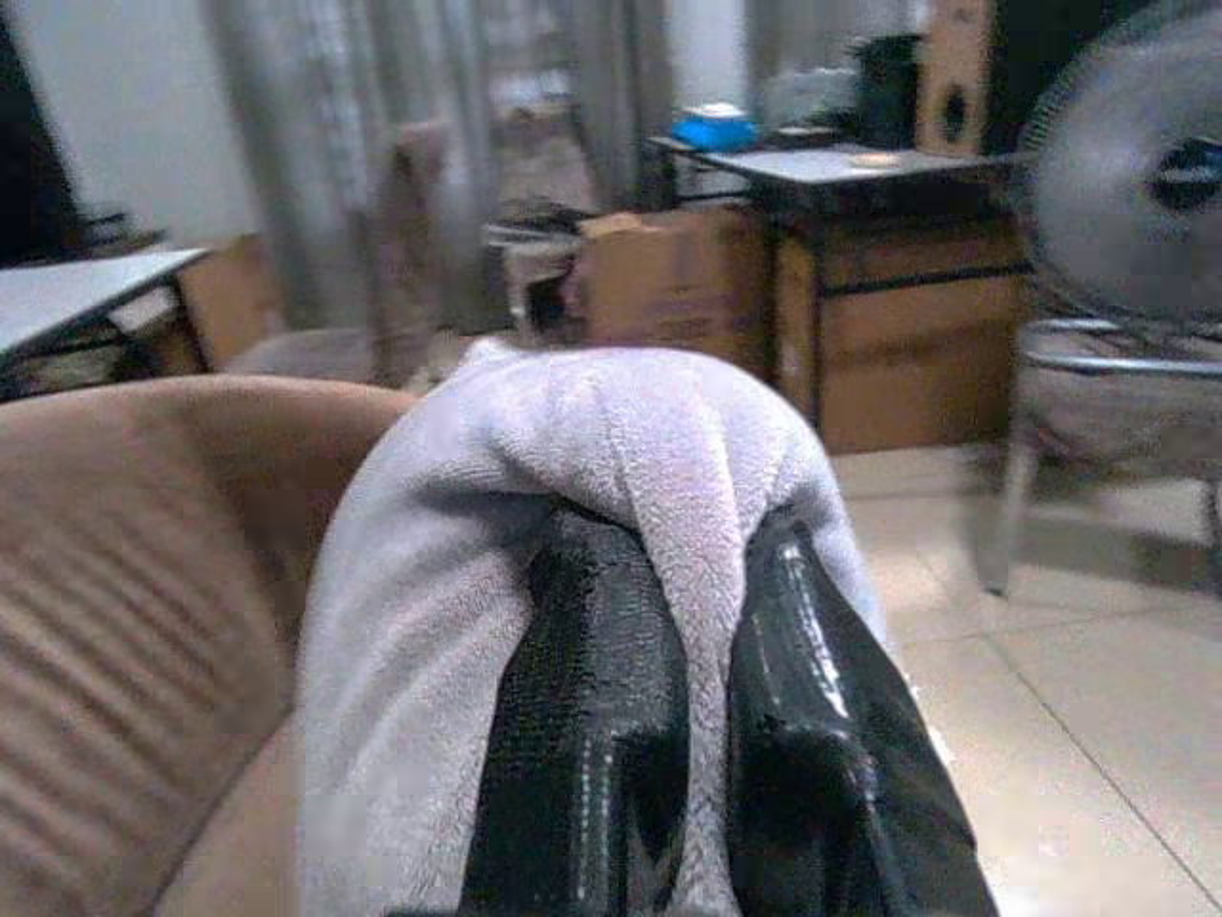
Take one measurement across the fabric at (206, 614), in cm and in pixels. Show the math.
Real size ≈ 41.8 cm
Endpoints: (206, 379), (206, 818)
Apparent size = 818 - 379 = 439 px
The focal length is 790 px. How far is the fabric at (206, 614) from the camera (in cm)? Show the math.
Distance = focal length · real size / apparent size = 790 · 41.8 / 439 = 75.2 cm
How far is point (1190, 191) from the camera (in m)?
1.110
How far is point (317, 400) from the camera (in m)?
0.833
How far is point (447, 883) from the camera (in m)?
0.077
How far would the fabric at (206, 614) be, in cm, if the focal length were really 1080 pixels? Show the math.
Distance = focal length · real size / apparent size = 1080 · 41.8 / 439 = 102.8 cm
